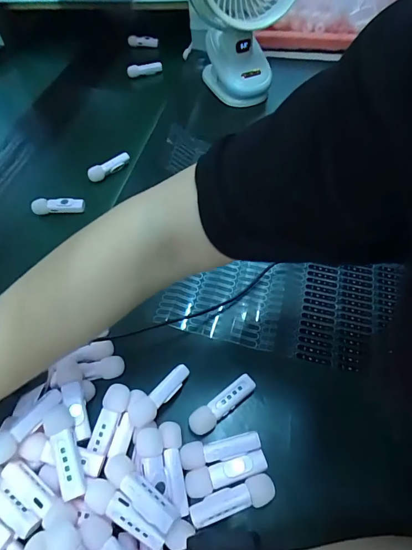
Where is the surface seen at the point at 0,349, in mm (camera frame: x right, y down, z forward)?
(-133, 48, 224)

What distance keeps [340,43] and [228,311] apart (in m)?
0.612

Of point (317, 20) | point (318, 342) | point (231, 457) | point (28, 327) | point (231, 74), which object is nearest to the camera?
point (28, 327)

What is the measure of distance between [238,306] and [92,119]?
69.9 centimetres

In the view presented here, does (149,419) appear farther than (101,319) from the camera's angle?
Yes

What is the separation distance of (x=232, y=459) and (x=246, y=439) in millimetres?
18

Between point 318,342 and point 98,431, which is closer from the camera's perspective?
point 98,431

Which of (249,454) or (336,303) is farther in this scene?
(336,303)

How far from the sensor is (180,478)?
0.261m

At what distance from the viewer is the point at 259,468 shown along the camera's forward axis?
0.268 metres

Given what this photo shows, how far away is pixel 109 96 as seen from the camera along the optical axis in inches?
29.25

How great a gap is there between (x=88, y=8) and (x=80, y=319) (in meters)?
0.701

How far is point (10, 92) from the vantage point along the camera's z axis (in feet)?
2.586

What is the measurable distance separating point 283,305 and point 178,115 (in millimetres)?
557

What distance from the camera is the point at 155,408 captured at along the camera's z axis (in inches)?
11.01

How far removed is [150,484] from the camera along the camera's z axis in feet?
0.811

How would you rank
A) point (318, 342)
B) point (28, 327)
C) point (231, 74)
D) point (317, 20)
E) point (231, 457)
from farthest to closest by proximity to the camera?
1. point (317, 20)
2. point (231, 74)
3. point (318, 342)
4. point (231, 457)
5. point (28, 327)

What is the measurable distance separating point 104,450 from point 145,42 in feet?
2.536

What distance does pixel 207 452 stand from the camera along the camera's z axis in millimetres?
271

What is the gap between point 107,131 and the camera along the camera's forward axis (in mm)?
874

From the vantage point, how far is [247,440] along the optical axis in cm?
27.4

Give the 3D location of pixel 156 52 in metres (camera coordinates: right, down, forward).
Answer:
(-0.107, -0.488, 0.760)

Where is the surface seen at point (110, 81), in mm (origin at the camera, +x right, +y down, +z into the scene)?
(-191, -386, 694)
